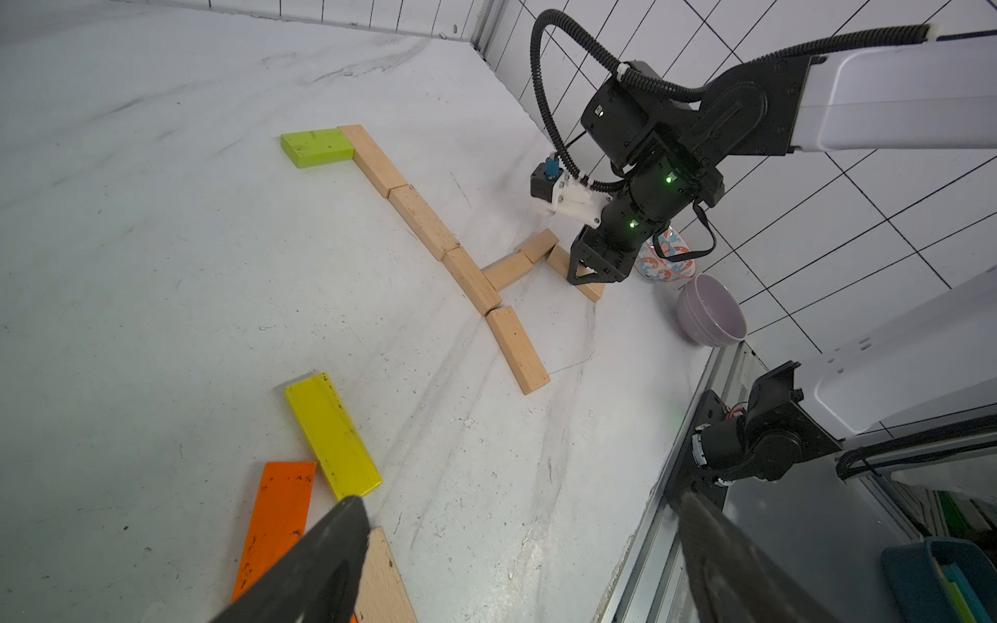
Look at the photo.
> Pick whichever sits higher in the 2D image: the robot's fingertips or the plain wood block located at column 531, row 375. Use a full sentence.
The plain wood block located at column 531, row 375 is higher in the 2D image.
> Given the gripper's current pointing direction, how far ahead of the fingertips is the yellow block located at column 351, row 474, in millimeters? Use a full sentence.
Counting only the direction the gripper points, the yellow block located at column 351, row 474 is ahead of the jaw tips by 105 mm.
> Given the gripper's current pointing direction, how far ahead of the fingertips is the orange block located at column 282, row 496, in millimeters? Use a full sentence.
Counting only the direction the gripper points, the orange block located at column 282, row 496 is ahead of the jaw tips by 83 mm.
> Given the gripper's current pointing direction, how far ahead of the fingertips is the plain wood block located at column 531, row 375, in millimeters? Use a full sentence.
Counting only the direction the gripper points, the plain wood block located at column 531, row 375 is ahead of the jaw tips by 232 mm.
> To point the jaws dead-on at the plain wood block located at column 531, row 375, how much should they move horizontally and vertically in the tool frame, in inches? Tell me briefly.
It's 0.6 in to the right and 5.0 in down.
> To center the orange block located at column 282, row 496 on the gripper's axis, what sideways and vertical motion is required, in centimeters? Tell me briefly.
Move 14.5 cm to the left and 10.5 cm down.
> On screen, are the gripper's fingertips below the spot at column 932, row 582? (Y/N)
N.
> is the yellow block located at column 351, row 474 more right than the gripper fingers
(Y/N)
N
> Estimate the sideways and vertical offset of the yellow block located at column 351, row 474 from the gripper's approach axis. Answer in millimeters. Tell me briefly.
Shift 113 mm to the left and 113 mm down.
